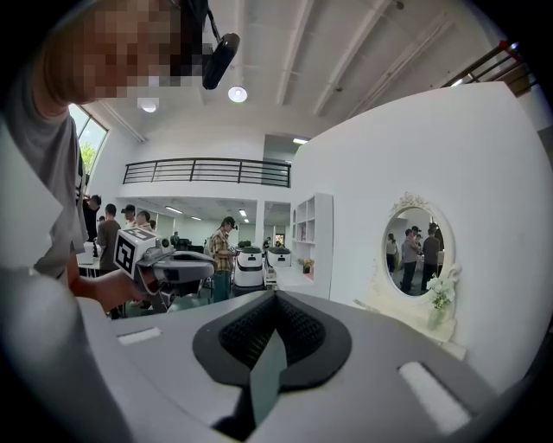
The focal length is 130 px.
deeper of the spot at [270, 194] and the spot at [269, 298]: the spot at [270, 194]
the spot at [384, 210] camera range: 0.84 m
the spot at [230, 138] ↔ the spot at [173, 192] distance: 2.44 m
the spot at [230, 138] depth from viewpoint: 3.68 m
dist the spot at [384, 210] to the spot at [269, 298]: 1.12 m
